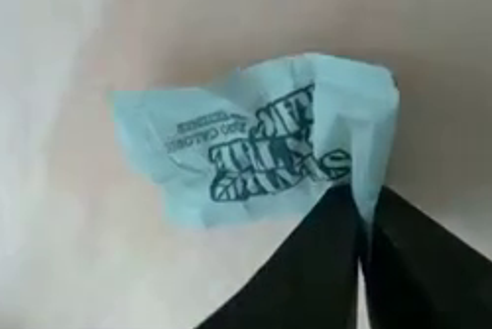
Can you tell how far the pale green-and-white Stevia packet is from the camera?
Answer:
115 mm
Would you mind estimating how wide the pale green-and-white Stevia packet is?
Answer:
29 mm
